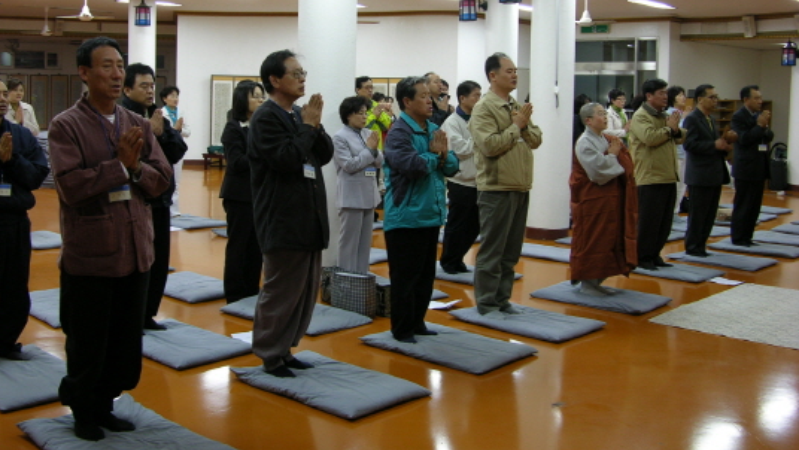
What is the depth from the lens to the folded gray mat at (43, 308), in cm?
553.1
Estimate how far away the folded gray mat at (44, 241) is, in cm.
798.8
